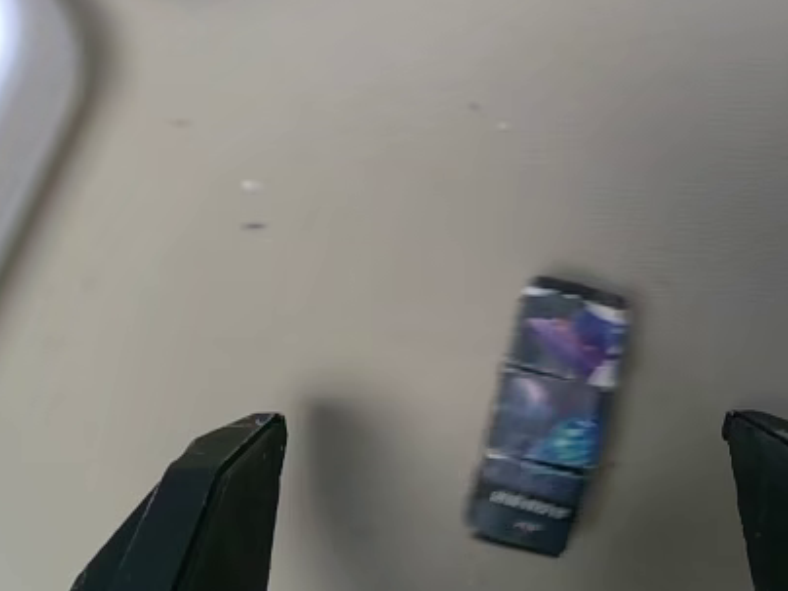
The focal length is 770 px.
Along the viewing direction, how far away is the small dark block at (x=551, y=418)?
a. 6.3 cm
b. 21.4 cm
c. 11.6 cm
c. 11.6 cm
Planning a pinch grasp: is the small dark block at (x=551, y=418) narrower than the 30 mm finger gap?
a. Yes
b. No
a. Yes
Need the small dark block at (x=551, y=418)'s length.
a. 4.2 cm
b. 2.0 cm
a. 4.2 cm
